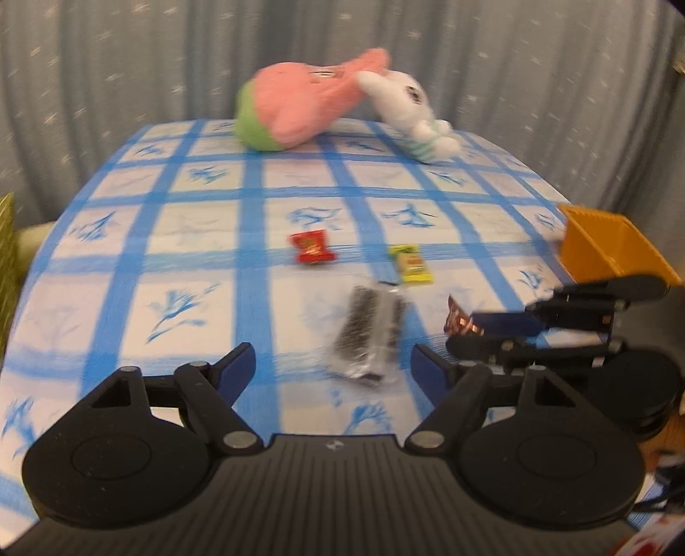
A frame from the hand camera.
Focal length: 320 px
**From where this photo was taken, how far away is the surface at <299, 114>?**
371 mm

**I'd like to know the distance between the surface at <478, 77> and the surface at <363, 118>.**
347 mm

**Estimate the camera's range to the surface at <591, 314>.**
148 mm

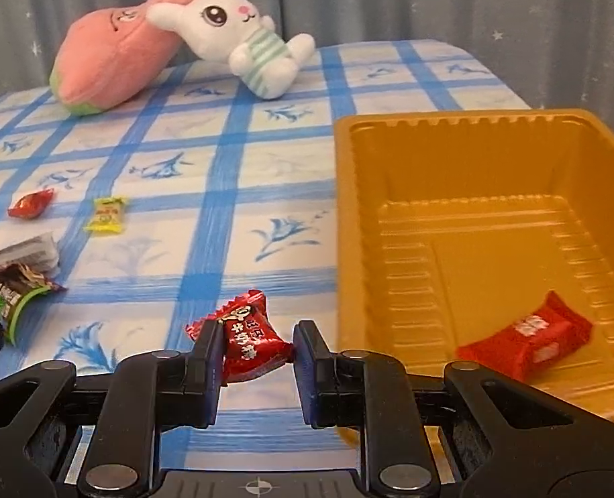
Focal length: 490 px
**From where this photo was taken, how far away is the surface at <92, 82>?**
524 mm

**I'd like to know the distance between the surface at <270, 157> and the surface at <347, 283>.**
259 mm

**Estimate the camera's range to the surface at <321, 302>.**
309 mm

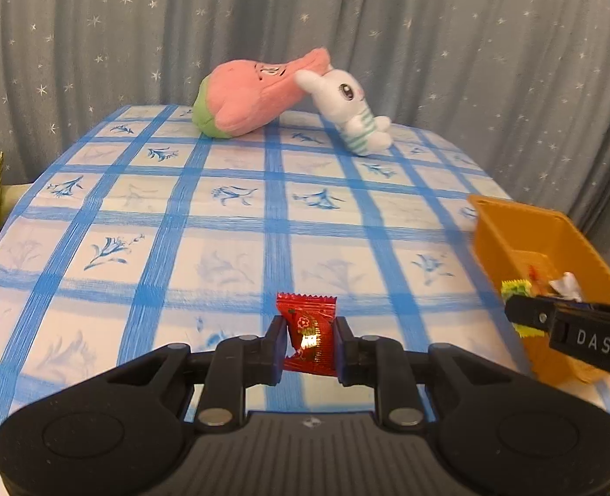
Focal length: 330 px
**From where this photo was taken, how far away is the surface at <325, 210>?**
397 mm

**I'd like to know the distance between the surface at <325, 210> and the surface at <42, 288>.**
332 mm

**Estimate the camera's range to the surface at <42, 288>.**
236 mm

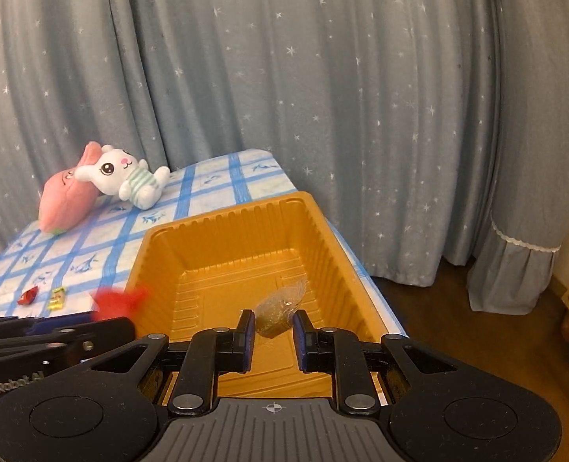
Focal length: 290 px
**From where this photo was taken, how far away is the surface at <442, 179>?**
951 mm

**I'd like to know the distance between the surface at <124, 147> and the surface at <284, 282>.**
617 mm

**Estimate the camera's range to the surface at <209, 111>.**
746 mm

